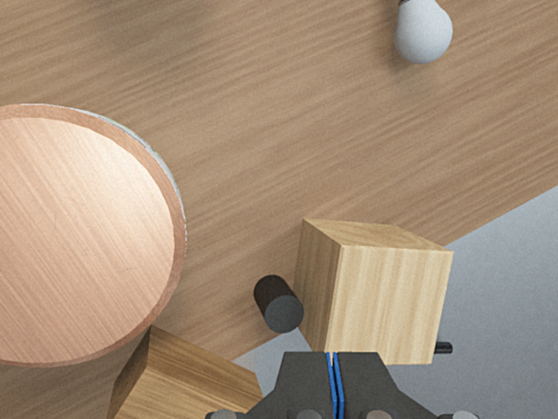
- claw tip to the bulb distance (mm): 133
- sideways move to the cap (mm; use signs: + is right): -13
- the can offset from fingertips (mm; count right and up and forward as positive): [-74, +22, +39]
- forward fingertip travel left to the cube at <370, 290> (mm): 50
